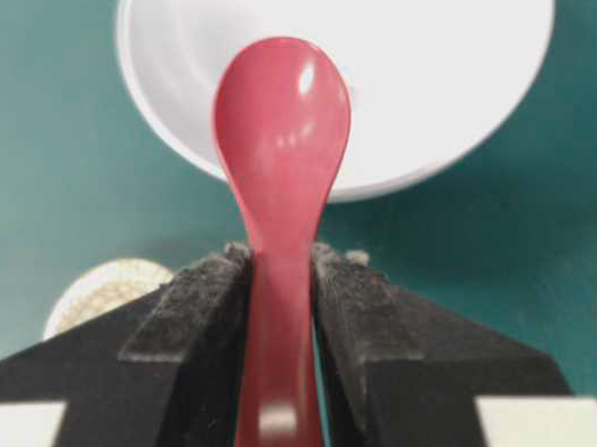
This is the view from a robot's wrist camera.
Q1. please estimate depth for the bowl @ x=424, y=48
Tell me briefly.
A1. I'd say 31.4cm.

Q2. Estimate depth: point x=71, y=98. Tell me briefly.
A2. 33.7cm or so.

Q3. Say which is more distant from the camera: point x=458, y=126 or point x=42, y=76. Tell me briefly.
A3. It would be point x=42, y=76.

Q4. Determine the distance from point x=589, y=200 to the bowl @ x=424, y=48. Tell me briefly.
A4. 9.2cm

